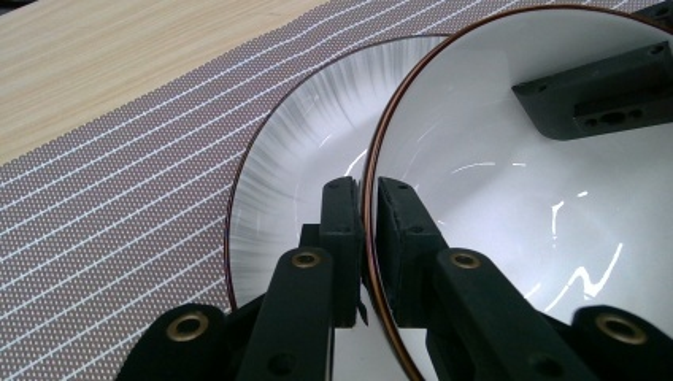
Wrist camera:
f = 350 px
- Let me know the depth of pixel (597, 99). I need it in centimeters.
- Pixel (597, 99) sits about 9.1 centimeters away.
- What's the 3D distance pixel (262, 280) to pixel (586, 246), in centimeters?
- Somewhere around 12.8 centimeters.
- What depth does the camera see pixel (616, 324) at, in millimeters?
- About 53 millimeters.
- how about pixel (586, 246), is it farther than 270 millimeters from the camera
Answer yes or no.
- No
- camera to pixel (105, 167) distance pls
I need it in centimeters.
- Depth: 17.5 centimeters.
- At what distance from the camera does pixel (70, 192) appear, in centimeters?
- About 17.0 centimeters.
